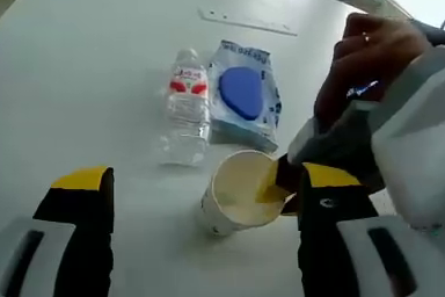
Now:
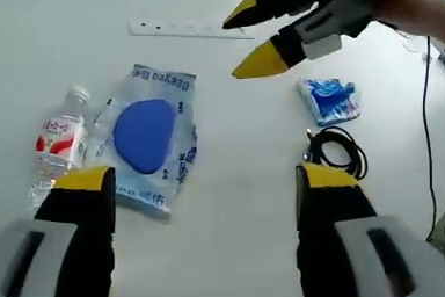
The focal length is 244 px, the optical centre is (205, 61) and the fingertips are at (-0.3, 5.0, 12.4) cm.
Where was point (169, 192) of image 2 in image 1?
[271, 132]
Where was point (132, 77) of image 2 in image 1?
[223, 49]
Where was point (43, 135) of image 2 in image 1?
[177, 80]
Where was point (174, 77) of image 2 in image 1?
[254, 52]
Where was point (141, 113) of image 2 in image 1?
[236, 75]
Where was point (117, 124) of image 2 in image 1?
[221, 83]
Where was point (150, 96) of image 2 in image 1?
[239, 64]
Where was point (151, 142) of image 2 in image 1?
[249, 96]
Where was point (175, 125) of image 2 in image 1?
[263, 87]
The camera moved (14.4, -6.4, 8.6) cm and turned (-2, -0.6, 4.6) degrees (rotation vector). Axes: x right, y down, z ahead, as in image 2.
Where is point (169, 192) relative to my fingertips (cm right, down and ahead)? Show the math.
In image 1: (271, 132)
Lens distortion: too large to triangulate
Estimated depth ~ 24.3 cm
Right of the camera ~ -4.0 cm
Down from the camera ~ 14.6 cm
Offset = (right, down, depth) - fingertips = (-4.0, 14.6, 24.3) - (-0.3, 5.0, 12.4) = (-3.7, 9.6, 11.9) cm
Is that point where the fingertips would close? no
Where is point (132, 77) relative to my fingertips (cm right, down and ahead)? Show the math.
In image 1: (223, 49)
Lens distortion: small
With the camera's turn undone = (223, 49) rotated by (2, 0.6, -4.6) degrees = (224, 39)
Shift in x = 224 - 132 = 92 px
Pixels from centre = 224 - 205 = 19 px
Depth = (focal length * move right - pixels from centre * move ahead) / shift = (244 * 14.4 - 19 * 8.6) / 92 = (3513.6 - 163.4) / 92 = 3350.2 / 92 = 36.4 cm
Right of the camera ~ -11.3 cm
Down from the camera ~ 2.4 cm
Offset = (right, down, depth) - fingertips = (-11.3, 2.4, 36.4) - (-0.3, 5.0, 12.4) = (-11.0, -2.6, 24.0) cm
Is that point where the fingertips would close? no
